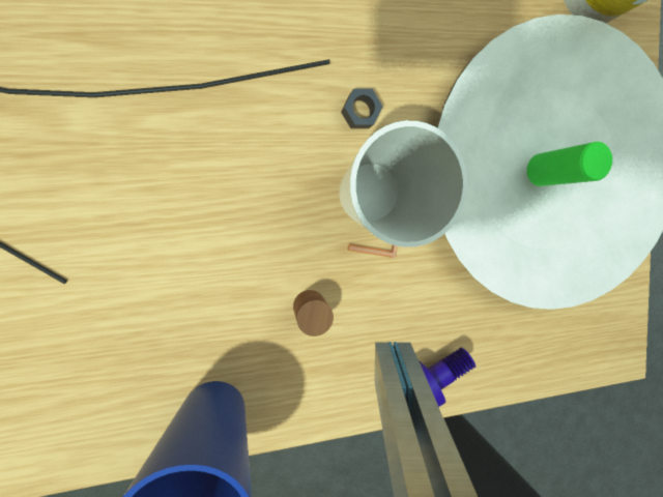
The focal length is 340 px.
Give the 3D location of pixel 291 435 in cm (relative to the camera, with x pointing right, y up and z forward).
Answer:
(-3.3, -15.5, 28.4)

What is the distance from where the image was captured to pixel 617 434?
1.38m

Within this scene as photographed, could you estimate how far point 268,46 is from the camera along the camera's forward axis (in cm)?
25.0

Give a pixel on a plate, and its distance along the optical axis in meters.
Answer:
[540,113], 0.292 meters

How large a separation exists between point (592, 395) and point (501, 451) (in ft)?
1.40

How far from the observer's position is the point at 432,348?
30.1cm

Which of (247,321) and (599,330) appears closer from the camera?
(247,321)

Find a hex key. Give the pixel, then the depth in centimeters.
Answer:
(374, 251), 27.6 centimeters

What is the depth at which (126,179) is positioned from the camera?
241 mm

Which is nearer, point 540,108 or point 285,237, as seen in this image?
point 285,237

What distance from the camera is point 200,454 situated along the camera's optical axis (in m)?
0.17

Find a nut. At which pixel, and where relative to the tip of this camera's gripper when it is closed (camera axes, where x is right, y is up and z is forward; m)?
[369, 101], offset (0.006, 0.155, 0.131)

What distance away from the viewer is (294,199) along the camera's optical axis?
26.5 cm

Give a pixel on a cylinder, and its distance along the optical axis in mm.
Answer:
(312, 313), 242 mm

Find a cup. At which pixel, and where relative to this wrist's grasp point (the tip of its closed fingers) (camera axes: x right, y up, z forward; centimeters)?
(406, 184), offset (3.5, 9.2, 13.2)

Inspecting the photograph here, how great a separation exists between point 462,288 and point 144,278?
257 millimetres

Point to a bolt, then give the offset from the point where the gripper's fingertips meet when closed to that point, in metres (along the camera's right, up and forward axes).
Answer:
(448, 372), offset (0.071, -0.056, 0.145)

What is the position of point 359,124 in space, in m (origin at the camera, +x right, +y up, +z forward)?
(0.021, 0.092, 0.255)

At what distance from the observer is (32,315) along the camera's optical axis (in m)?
0.24

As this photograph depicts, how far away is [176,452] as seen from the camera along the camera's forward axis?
0.17 m

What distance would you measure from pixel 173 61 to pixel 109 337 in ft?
0.66

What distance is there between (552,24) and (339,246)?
9.56 inches

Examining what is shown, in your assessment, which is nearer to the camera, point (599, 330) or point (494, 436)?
point (599, 330)
